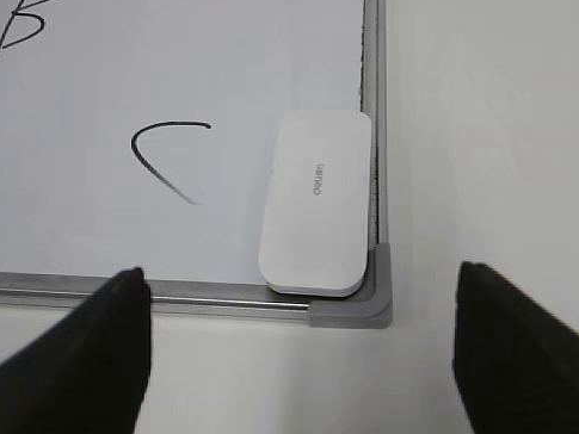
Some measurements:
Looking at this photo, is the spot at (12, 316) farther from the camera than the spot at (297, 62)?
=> no
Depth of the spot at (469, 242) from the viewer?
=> 362 mm
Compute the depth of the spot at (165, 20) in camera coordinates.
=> 484 mm
